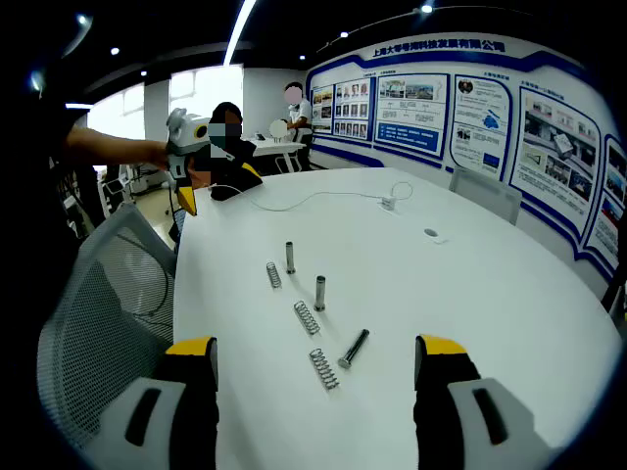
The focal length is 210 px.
Between pixel (380, 164) and pixel (394, 99), the more distant from the lens is pixel (380, 164).
Pixel (475, 361) has a depth from the camera of 0.189 meters.
The camera is separated from pixel (151, 291) by 0.279 meters.
The distance from the camera to pixel (215, 98) is 3.215 meters.
The z-distance from the camera to pixel (314, 179) is 0.859 meters.
